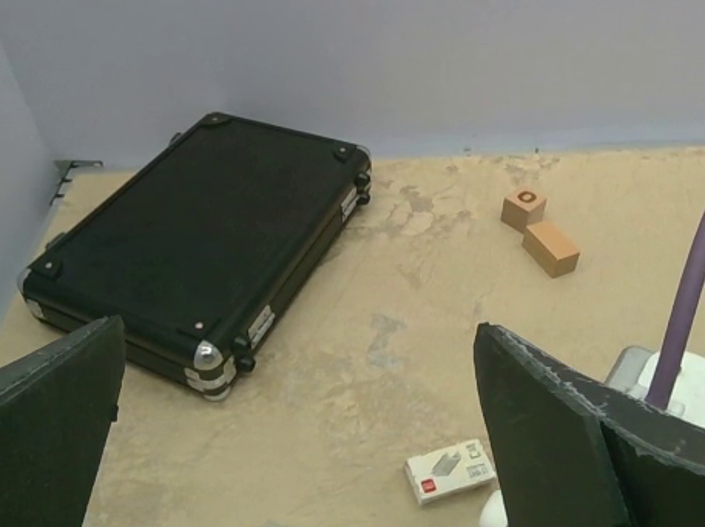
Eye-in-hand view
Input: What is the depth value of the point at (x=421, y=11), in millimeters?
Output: 619 mm
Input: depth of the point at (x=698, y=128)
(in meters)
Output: 0.716 m
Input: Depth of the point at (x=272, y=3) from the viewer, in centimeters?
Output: 60.9 cm
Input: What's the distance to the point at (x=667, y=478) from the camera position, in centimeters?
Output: 6.9 cm
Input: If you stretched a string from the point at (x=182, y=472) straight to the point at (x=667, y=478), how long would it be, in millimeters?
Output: 418 mm
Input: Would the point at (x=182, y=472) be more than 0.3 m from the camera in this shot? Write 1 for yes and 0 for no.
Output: 1
